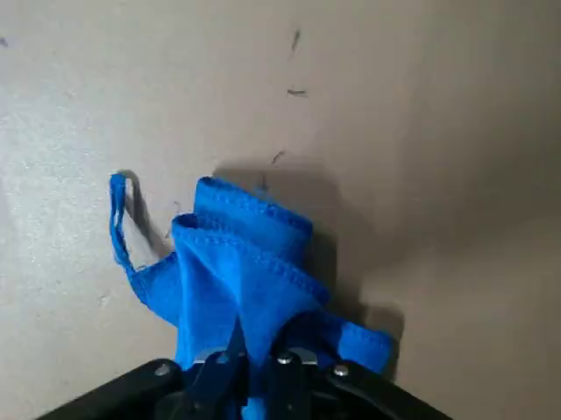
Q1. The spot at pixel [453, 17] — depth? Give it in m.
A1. 0.129m

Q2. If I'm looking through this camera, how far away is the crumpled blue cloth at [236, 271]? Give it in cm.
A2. 13.2cm

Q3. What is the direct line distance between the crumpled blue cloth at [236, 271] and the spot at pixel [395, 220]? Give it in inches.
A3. 3.1in

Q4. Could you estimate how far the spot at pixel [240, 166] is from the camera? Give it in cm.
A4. 15.2cm

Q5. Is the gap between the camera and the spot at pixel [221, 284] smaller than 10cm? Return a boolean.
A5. false

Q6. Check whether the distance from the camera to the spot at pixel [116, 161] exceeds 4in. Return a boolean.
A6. true

